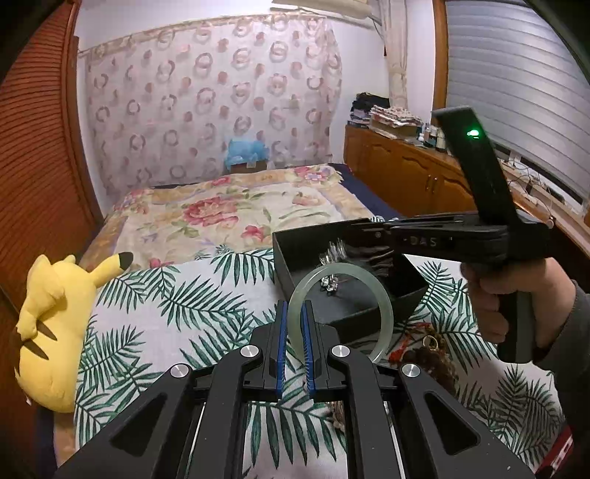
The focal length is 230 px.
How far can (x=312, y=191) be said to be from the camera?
115.5 cm

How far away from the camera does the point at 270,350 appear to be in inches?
3.20

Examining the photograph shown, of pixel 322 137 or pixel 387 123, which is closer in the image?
pixel 387 123

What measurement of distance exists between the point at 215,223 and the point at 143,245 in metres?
0.320

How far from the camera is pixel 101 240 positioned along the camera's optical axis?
71.4 centimetres

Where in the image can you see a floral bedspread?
(229, 213)

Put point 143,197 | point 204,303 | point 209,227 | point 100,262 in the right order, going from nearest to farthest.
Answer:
point 204,303, point 100,262, point 209,227, point 143,197

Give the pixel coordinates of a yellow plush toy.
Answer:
[51, 324]

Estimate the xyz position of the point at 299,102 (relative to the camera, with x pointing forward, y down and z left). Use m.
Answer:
(1.686, -1.307, -0.038)

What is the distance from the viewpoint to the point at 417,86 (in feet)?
4.549

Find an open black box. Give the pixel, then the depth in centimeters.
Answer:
[291, 243], 26.1 centimeters

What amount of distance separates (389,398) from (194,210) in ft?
3.607

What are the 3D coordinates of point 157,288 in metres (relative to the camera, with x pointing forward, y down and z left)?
(0.254, 0.049, 0.178)

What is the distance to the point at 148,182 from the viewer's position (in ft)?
5.431

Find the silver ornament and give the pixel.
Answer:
[332,254]

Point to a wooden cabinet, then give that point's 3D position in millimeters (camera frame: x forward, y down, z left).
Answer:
(405, 172), at (1423, -560, -794)

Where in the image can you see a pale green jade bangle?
[383, 301]

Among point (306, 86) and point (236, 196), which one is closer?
point (236, 196)

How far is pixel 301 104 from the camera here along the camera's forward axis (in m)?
1.700

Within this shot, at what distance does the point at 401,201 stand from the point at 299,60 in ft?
4.880

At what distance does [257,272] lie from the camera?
0.284 meters

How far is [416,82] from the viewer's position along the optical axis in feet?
4.521

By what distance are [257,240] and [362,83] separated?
1990 mm
